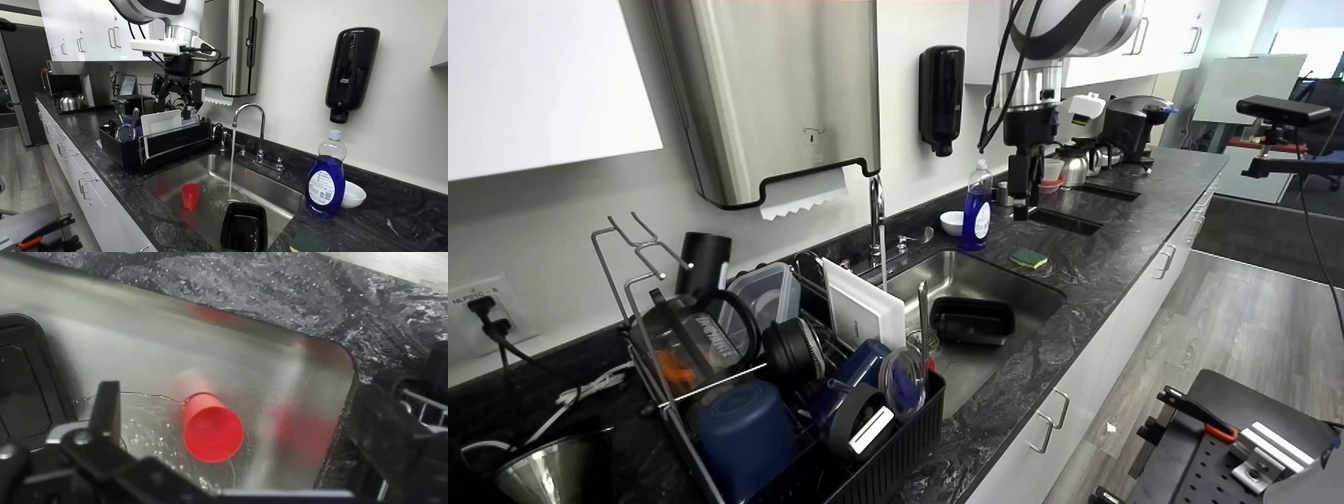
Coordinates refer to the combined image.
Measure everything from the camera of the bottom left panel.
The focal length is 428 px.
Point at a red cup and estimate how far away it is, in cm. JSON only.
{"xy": [212, 428], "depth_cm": 54.8}
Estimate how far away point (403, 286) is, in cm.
46.6
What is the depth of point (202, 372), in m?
0.613
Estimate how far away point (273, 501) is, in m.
0.095
